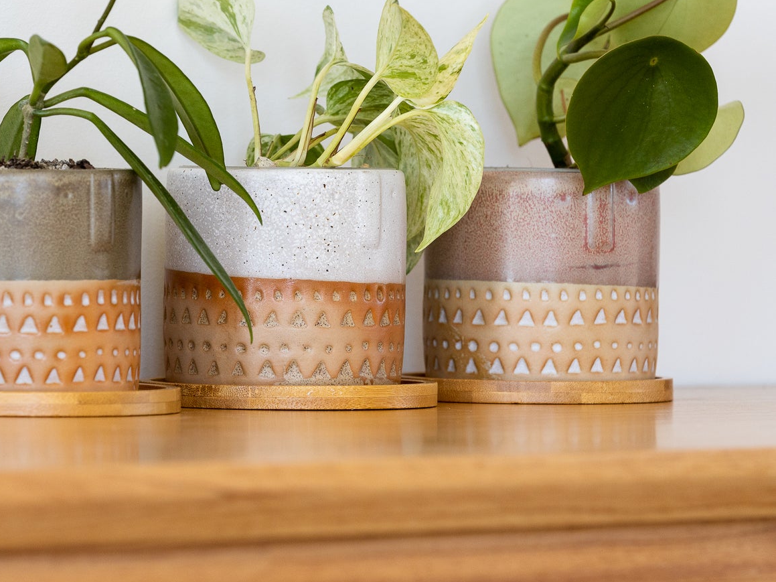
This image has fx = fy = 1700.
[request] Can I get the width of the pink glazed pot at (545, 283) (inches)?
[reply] 3.6
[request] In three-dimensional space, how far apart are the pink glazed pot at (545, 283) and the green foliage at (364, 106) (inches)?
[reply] 4.2
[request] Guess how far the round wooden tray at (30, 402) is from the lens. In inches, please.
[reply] 24.1
